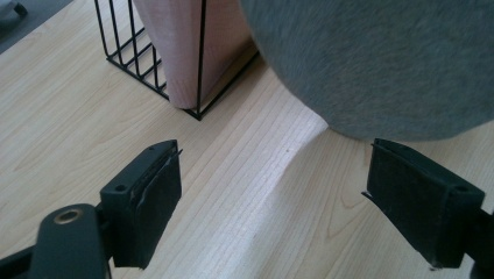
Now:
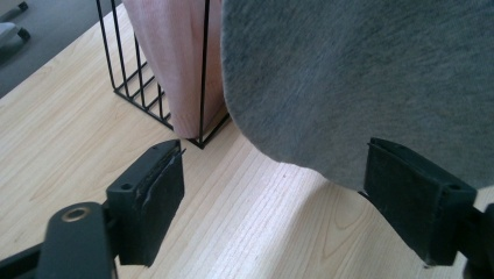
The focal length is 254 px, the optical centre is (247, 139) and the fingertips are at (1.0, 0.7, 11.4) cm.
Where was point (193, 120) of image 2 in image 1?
[191, 90]
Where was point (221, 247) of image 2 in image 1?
[218, 223]
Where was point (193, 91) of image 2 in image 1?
[191, 59]
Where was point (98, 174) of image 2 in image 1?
[87, 145]
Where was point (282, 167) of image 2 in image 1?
[285, 141]
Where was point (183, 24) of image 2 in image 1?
out of view
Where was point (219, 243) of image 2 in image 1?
[215, 219]
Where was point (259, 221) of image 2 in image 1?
[259, 197]
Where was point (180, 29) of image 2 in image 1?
out of view
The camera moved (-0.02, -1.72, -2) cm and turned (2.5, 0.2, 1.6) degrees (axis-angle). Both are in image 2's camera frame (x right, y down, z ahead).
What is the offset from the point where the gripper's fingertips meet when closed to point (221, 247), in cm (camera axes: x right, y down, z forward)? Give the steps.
Match in image 1: (218, 223)
Lens distortion: small
Corrected for the turn = (218, 223) rotated by (-2.5, -0.2, -1.6) degrees = (219, 236)
Shift in y = 236 - 247 = -11 px
Pixels from centre = 236 - 139 = 97 px
Depth = (focal length * move down - pixels from centre * move ahead) / shift = (254 * (-1.72) - 97 * (-2)) / (-11) = (-436.88 - (-194)) / (-11) = -242.88 / (-11) = 22.1 cm
Right of the camera = (x - centre x) * depth / focal length = (221 - 247) * 22.1 / 254 = -2.3 cm
Down from the camera = (y - centre y) * depth / focal length = (247 - 139) * 22.1 / 254 = 9.4 cm
Offset = (right, down, depth) - fingertips = (-2.3, 9.4, 22.1) - (1.0, 0.7, 11.4) = (-3.3, 8.7, 10.7) cm
Between the fingers? no
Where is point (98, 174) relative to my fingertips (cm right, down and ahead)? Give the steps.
Match in image 1: (87, 145)
Lens distortion: small, but the point shifts too little to triangulate reliably
Depth: about 27.9 cm
Right of the camera: about -16.5 cm
Down from the camera: about 4.0 cm
Offset = (right, down, depth) - fingertips = (-16.5, 4.0, 27.9) - (1.0, 0.7, 11.4) = (-17.5, 3.3, 16.5) cm
Between the fingers? no
